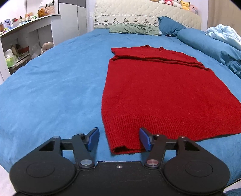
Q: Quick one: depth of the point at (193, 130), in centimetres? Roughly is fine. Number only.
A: 14
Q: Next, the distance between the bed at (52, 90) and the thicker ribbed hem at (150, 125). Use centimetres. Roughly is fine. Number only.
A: 22
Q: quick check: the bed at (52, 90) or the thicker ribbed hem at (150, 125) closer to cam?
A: thicker ribbed hem
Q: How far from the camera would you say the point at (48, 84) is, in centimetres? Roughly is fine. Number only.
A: 25
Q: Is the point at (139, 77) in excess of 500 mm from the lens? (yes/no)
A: No.
